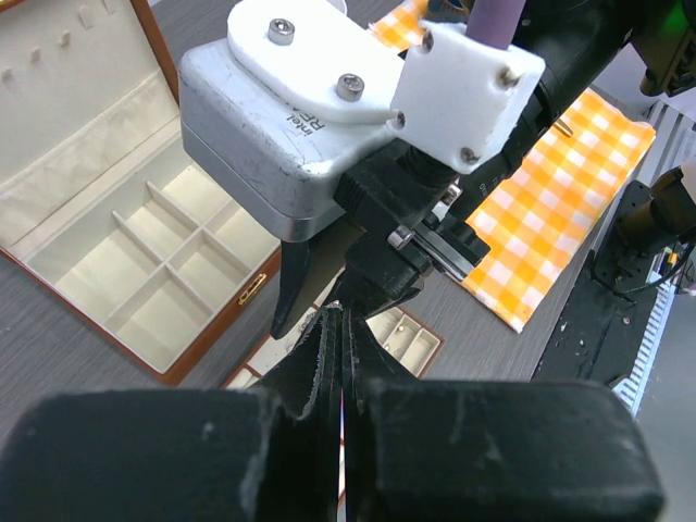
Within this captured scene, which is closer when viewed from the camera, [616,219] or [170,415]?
[170,415]

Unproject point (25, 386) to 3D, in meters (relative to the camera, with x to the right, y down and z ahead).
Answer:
(-0.303, 0.116, 0.395)

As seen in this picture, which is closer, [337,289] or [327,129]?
[327,129]

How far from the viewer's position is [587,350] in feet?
1.71

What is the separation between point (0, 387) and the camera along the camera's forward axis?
1.285ft

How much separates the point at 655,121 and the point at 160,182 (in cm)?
78.5

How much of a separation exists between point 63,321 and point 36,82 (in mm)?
223

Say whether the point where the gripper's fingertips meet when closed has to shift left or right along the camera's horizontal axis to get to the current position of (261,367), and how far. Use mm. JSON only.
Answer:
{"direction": "left", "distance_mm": 83}

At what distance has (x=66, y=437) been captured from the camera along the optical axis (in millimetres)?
31

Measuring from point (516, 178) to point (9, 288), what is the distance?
62.3 centimetres

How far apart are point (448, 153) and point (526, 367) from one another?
0.48 meters

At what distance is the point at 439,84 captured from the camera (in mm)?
73

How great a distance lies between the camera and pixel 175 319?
1.447 feet

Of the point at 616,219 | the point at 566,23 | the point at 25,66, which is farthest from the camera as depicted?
the point at 616,219

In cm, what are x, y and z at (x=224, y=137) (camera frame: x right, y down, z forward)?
(-2.6, -2.6, 8.8)

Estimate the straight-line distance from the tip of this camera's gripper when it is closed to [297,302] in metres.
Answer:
0.06

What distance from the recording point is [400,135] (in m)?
0.08

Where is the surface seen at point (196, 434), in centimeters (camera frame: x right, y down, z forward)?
(-1.1, 1.3, 3.2)

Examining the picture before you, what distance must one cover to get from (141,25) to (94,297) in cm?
26.8

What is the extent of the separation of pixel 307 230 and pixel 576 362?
52.2cm

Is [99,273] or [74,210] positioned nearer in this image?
[74,210]

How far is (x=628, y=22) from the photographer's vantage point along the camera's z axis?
0.518 ft

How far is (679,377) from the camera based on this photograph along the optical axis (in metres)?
0.53

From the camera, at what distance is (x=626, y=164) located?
650 millimetres

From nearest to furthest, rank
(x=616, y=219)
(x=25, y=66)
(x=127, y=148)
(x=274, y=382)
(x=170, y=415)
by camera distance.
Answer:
(x=170, y=415) → (x=274, y=382) → (x=25, y=66) → (x=127, y=148) → (x=616, y=219)

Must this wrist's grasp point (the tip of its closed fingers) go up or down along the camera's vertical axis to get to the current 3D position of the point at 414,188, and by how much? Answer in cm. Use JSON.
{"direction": "up", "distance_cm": 3.3}

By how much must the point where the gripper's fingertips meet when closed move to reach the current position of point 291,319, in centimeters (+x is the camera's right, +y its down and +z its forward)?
(-2.6, 1.1, 7.1)
